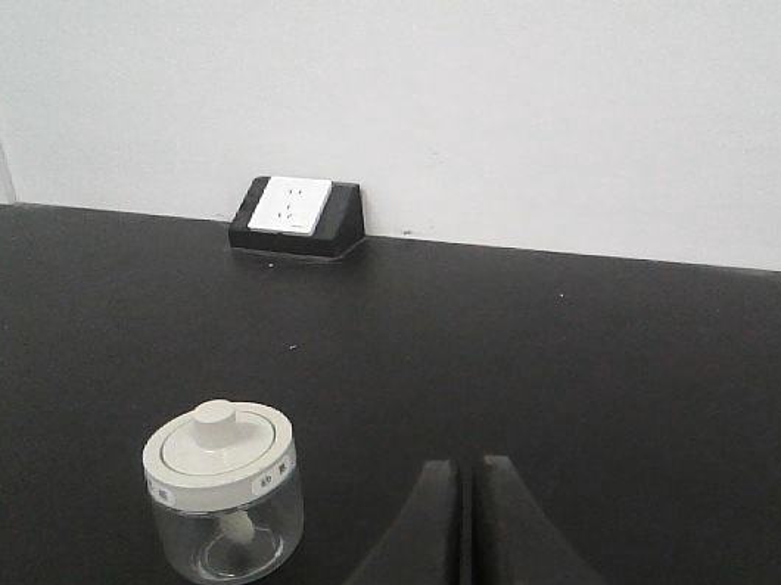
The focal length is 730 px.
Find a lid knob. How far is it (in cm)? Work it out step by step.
Location: (215, 416)
Endpoints: (212, 401), (216, 448)
Span in pixels = √((216 − 212)² + (448 − 401)²) = 47 px
Real span ≈ 2.7 cm
Distance from the camera = focal length × real span ÷ span in pixels = 730 × 2.7 ÷ 47 = 41.9 cm
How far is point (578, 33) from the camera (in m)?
0.770
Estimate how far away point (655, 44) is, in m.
0.756
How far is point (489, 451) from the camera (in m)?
0.535
